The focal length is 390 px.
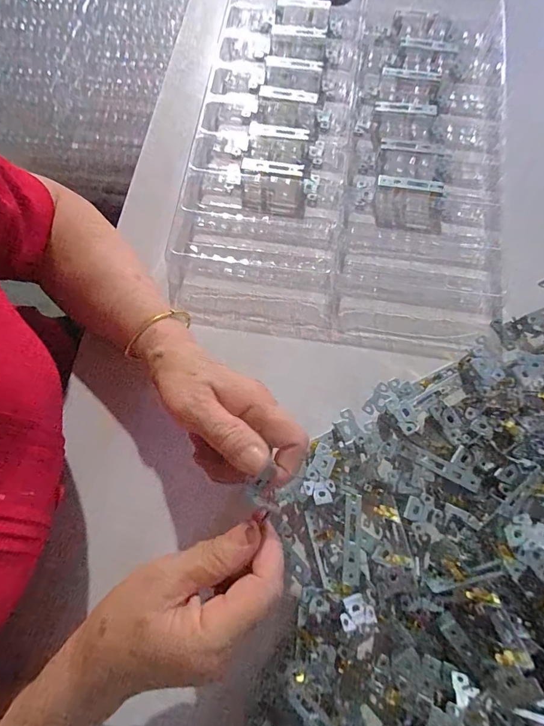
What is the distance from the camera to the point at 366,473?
34.7 centimetres

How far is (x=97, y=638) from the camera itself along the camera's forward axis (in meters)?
0.208

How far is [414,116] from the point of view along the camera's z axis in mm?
466

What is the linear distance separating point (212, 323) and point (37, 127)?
46.8cm

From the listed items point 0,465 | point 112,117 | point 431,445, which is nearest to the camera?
point 0,465

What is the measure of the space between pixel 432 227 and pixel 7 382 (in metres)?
0.431

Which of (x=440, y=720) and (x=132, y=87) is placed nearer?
(x=440, y=720)

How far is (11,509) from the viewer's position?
9.12 inches

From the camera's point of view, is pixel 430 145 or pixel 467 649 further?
pixel 430 145

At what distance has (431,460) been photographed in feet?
1.124

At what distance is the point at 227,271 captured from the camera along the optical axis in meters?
0.418

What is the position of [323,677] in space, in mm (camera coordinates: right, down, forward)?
(39, 236, 290)

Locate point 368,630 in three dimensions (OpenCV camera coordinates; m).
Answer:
(0.075, 0.210, 0.306)

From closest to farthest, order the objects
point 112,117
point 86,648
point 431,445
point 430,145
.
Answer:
point 86,648 → point 431,445 → point 430,145 → point 112,117

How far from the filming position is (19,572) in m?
0.230

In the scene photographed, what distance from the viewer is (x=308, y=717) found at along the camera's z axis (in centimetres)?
27.1

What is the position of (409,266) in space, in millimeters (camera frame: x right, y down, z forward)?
(146, -103, 427)

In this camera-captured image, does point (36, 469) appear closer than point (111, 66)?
Yes

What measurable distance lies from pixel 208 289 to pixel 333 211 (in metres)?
0.169

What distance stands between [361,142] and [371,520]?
41.8cm

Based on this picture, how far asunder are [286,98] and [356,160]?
11.0 centimetres

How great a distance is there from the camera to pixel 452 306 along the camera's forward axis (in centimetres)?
41.3

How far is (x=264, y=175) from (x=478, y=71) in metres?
0.317
